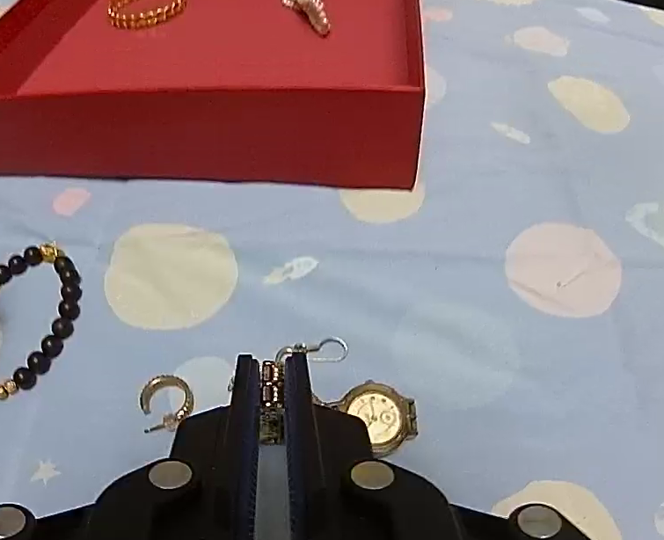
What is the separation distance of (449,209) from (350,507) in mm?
155

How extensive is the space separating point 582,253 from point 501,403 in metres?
0.073

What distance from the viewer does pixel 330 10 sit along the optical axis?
31.5 centimetres

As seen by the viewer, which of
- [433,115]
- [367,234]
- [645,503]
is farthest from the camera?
[433,115]

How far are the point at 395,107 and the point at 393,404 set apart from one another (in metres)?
0.100

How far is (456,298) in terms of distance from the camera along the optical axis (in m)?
0.187

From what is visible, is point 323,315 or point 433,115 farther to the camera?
point 433,115

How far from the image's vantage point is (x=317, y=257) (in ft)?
0.656

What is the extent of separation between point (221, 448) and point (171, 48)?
0.907ft

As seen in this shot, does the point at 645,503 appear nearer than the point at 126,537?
No

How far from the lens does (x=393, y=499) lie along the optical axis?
0.074 metres

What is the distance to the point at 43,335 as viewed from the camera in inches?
7.11

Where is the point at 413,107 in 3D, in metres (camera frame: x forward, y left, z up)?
(0.183, -0.029, 0.056)

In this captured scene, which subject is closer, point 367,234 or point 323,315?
point 323,315

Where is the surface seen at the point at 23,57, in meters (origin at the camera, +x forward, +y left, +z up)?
(0.277, 0.189, 0.130)

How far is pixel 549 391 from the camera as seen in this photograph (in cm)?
16.4

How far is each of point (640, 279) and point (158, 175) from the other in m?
0.205

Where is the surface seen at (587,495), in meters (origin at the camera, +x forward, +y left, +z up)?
(0.142, -0.079, -0.069)

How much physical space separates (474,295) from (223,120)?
0.369 ft

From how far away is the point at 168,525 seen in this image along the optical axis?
2.73 inches

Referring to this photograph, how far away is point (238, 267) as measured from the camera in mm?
198

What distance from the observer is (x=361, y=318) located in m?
0.184

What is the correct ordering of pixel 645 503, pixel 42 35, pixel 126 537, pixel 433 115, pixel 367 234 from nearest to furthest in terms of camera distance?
1. pixel 126 537
2. pixel 645 503
3. pixel 367 234
4. pixel 433 115
5. pixel 42 35
